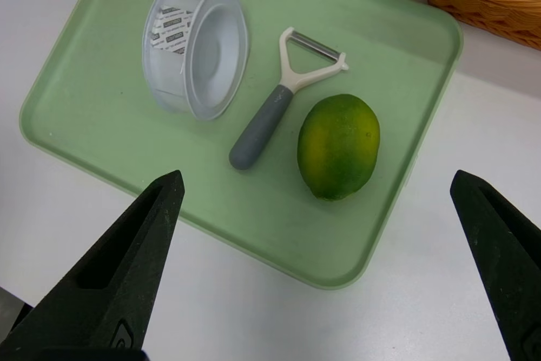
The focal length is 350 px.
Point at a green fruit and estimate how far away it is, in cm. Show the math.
Location: (339, 131)
Edge pixels: (338, 95), (338, 199)
Span in pixels = 199 - 95 = 104 px
Physical span ≈ 7.9 cm
Distance = focal length × physical span / span in pixels = 350 × 7.9 / 104 = 26.6 cm
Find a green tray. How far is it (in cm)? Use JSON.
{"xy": [94, 120], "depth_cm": 36.0}
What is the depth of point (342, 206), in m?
0.309
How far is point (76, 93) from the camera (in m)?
0.368
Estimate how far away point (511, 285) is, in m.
0.084
